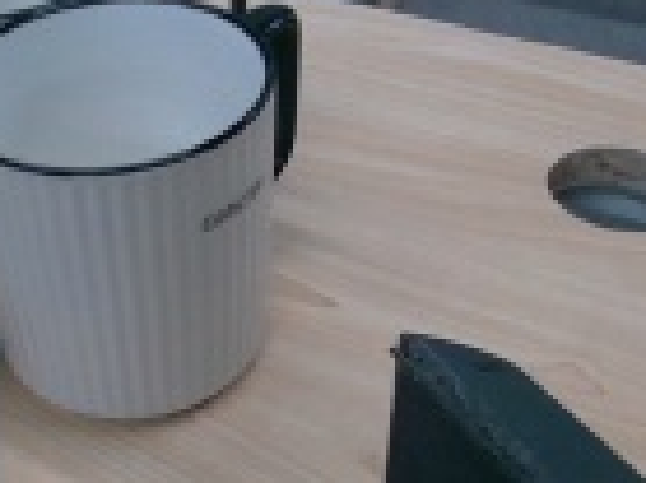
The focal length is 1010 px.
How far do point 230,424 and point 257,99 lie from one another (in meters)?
0.099

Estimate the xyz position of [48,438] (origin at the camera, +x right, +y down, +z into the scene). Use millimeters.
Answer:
(-81, 59, 289)

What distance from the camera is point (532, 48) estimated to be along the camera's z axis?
0.464 meters

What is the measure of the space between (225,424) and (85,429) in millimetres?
42

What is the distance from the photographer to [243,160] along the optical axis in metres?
0.253

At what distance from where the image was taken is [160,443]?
0.952 feet

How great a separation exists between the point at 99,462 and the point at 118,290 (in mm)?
61

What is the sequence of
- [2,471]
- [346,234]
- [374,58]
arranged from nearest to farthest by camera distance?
[2,471], [346,234], [374,58]

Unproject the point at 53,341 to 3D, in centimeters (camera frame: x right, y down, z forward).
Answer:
(-7.4, 2.7, 27.2)

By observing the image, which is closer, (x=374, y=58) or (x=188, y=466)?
(x=188, y=466)

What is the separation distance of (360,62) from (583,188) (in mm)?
108

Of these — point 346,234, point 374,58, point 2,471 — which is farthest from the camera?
point 374,58

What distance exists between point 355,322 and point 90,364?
9.5 centimetres

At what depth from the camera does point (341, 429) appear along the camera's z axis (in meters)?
0.299

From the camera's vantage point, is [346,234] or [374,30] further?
[374,30]

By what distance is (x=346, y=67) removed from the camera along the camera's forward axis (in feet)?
1.481

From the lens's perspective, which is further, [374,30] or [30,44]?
[374,30]

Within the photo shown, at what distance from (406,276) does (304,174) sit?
0.066 metres

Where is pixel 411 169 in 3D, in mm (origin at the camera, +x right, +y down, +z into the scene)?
(31, -26, 397)

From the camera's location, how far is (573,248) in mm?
366

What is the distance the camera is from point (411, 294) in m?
0.344

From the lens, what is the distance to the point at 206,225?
25.3 cm

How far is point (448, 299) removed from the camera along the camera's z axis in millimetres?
344
